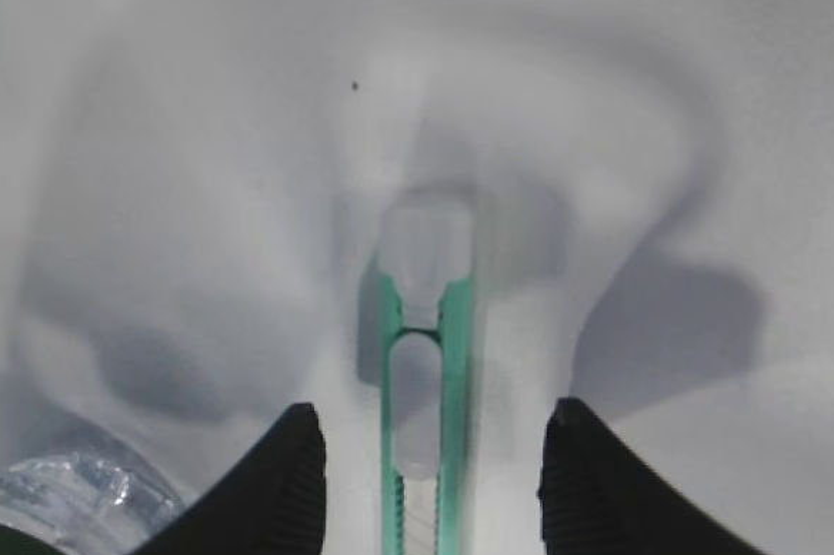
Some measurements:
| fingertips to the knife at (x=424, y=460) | 1.0 centimeters |
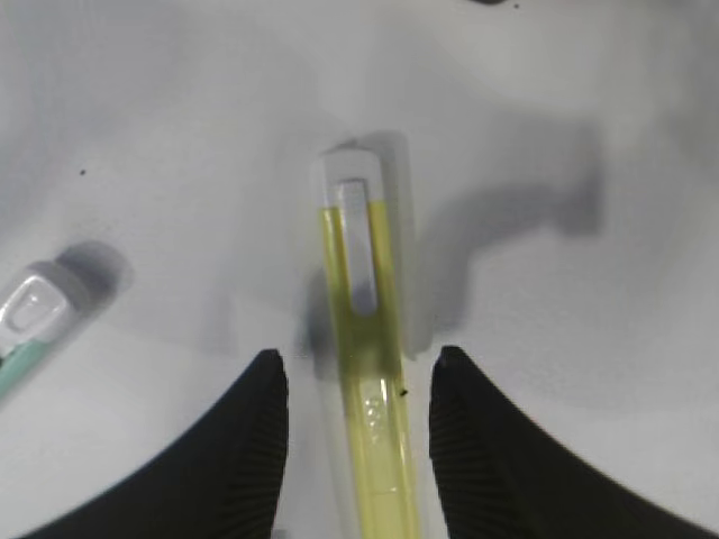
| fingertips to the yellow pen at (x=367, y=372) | 1.6 centimeters |
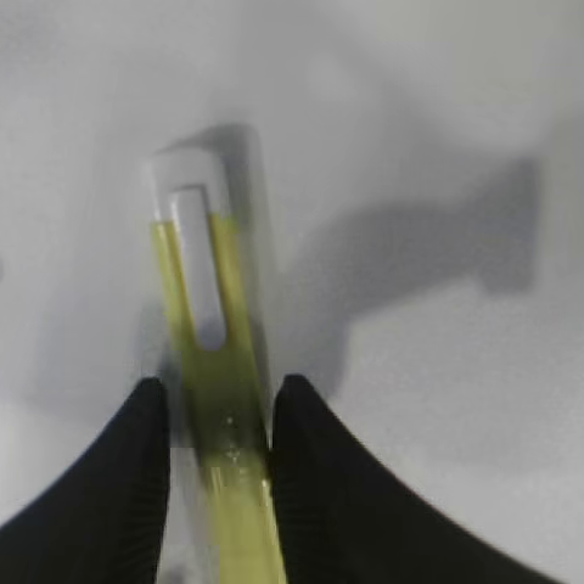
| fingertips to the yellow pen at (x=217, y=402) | 0.5 centimeters |
